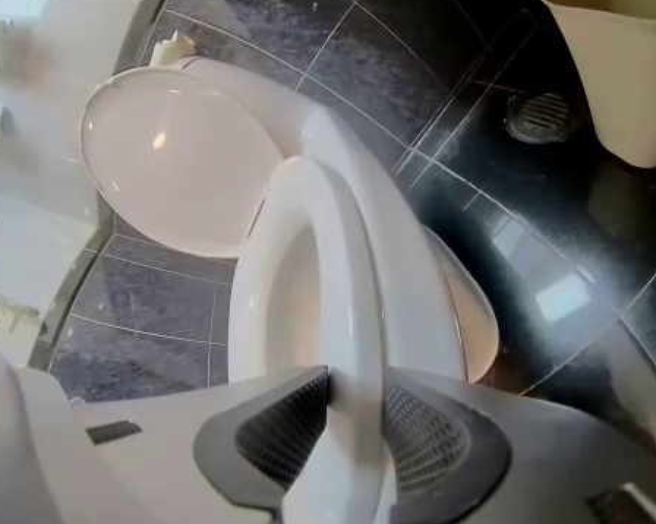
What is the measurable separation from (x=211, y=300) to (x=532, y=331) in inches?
33.67

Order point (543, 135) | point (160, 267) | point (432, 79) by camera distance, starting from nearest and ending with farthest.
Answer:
1. point (543, 135)
2. point (432, 79)
3. point (160, 267)

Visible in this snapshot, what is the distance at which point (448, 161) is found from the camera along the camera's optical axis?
52.5 cm

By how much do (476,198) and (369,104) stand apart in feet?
1.284

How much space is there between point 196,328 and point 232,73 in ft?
2.102

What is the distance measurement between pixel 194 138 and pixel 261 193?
156 millimetres

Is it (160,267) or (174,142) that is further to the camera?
(160,267)

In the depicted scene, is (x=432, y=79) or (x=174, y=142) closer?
(x=174, y=142)

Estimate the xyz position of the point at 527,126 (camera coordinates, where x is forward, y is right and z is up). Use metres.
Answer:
(0.339, 0.454, 0.317)

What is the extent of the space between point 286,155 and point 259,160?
0.151ft

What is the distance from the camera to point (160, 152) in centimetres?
34.2

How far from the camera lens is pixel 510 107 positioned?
0.375 metres

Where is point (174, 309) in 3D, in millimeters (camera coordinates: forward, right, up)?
(603, -461, -143)

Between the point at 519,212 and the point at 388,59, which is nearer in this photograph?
the point at 519,212

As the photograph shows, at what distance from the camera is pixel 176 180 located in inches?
14.80

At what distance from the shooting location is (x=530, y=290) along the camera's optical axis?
1.042 ft

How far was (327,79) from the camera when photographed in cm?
47.4

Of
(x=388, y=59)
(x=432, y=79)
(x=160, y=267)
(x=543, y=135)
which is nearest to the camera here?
(x=543, y=135)

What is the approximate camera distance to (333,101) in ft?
1.695

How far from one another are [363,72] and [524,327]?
710 millimetres

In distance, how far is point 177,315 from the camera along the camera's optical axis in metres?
0.597

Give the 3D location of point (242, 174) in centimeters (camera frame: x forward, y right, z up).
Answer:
(37.0, -15.4, 15.3)

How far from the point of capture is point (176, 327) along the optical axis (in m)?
0.570
